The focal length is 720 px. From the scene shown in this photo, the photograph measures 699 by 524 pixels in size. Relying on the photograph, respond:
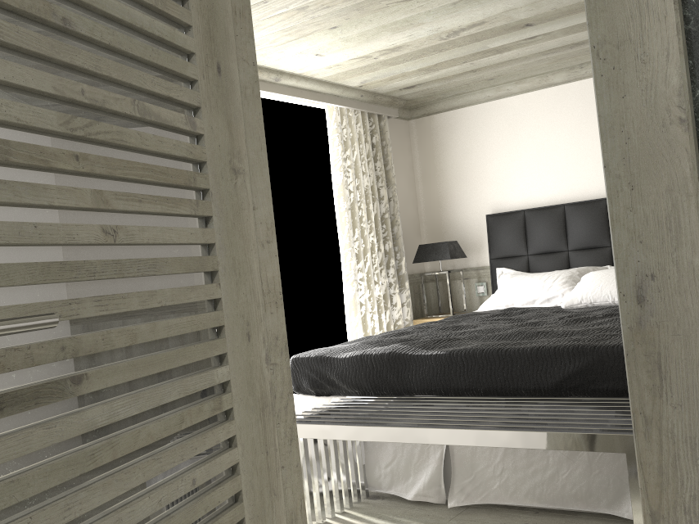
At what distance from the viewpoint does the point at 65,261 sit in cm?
134

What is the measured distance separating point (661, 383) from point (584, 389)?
2.26m

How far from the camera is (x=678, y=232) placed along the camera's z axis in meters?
1.01

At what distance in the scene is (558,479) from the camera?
3.24m

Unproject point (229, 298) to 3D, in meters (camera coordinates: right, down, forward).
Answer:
(-0.29, 0.09, 1.83)

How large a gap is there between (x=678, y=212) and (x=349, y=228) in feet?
17.1

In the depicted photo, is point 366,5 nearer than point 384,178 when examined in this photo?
Yes

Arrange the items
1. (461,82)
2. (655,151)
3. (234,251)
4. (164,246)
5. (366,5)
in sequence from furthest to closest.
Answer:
(461,82), (366,5), (234,251), (164,246), (655,151)

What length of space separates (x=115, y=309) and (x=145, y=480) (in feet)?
1.09

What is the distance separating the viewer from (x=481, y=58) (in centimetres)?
550

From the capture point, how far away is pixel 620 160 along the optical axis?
1070mm

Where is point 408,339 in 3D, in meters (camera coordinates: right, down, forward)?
(0.36, 0.47, 4.39)

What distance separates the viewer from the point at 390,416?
3377mm

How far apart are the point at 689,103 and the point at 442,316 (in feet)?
18.5

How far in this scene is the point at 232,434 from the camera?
5.82 ft

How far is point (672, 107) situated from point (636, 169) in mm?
107

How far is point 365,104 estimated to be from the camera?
21.0 feet

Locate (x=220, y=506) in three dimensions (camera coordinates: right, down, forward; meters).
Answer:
(-0.29, 0.56, 1.73)

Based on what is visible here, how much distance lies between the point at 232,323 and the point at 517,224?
493 centimetres

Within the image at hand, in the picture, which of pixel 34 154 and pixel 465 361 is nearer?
pixel 34 154

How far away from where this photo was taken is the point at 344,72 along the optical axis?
5657 mm

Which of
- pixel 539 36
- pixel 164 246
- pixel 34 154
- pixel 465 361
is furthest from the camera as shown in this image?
pixel 539 36

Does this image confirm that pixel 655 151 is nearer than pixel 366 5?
Yes
